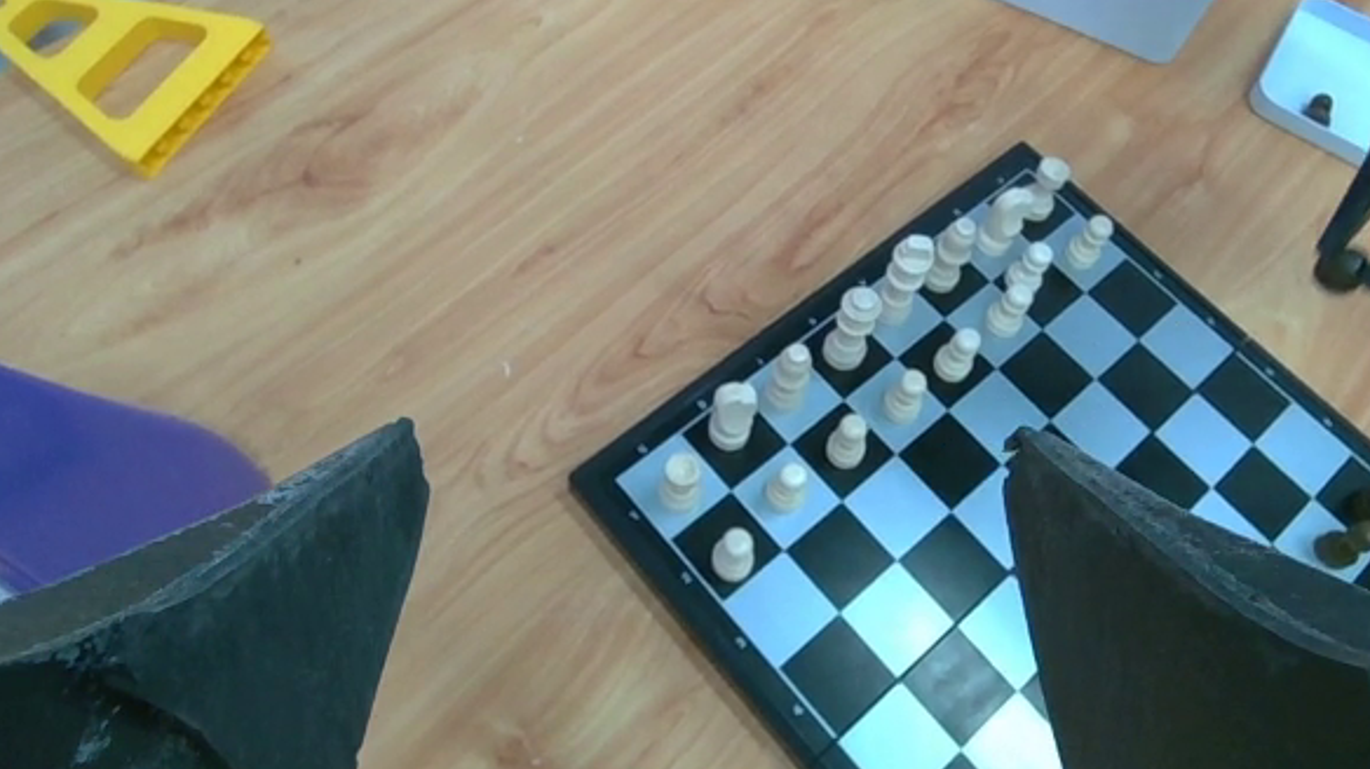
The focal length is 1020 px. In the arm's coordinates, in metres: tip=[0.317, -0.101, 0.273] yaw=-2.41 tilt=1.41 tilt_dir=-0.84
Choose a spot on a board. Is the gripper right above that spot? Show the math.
Board: at (869, 638)
Where the gripper would land: (688, 729)
Offset right in the picture ≈ 0.067 m
Offset up in the picture ≈ 0.031 m
Picture right, in the arm's axes = (cos(yaw), sin(yaw)) = (cos(-2.41), sin(-2.41)) = (-0.744, -0.668)
Picture up, in the arm's axes = (-sin(yaw), cos(yaw)) = (0.668, -0.744)
Move = offset right × picture right + offset up × picture up = 0.067 × (-0.744, -0.668) + 0.031 × (0.668, -0.744) = (-0.029, -0.068) m
Target = tip + move = (0.317, -0.101) + (-0.029, -0.068) = (0.288, -0.169) m
Length of the move = √((-0.029)² + (-0.068)²) = 0.074 m
Lined up (within 0.02 m)? 0.074 ≥ 0.02, so no
